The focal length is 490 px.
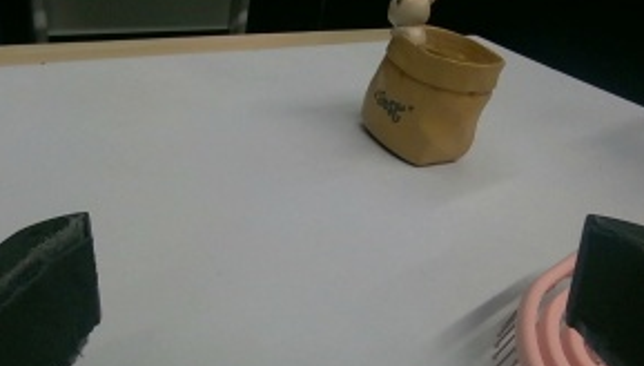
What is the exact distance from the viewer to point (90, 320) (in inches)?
3.02

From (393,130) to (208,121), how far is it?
129mm

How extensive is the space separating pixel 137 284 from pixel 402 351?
0.388ft

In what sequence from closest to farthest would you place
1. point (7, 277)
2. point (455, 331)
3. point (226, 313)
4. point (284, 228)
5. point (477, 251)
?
point (7, 277) → point (226, 313) → point (455, 331) → point (284, 228) → point (477, 251)

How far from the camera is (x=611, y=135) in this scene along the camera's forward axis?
490mm

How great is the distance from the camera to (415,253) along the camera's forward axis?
0.267 metres

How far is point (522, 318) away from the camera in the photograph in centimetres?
19.2

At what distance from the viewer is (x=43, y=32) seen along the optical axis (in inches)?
57.43

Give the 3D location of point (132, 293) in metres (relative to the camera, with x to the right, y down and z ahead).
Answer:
(-0.081, 0.047, 0.200)

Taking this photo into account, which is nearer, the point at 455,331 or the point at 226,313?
the point at 226,313

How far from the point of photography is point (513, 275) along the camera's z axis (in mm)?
270

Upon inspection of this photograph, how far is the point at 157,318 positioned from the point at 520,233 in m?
0.224

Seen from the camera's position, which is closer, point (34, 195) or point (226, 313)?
point (226, 313)

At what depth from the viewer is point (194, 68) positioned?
412 mm

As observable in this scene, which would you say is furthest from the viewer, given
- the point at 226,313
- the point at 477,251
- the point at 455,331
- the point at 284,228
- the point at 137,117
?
the point at 137,117

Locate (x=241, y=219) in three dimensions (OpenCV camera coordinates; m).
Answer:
(-0.043, 0.020, 0.256)

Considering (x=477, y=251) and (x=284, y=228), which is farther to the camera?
(x=477, y=251)

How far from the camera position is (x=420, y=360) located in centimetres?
20.7

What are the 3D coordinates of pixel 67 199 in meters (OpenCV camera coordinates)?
(-0.130, 0.008, 0.238)

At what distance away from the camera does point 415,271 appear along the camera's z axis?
25.5cm

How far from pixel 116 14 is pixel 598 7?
1.422 meters

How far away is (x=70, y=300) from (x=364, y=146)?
0.974 ft

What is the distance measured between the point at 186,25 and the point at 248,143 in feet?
5.481
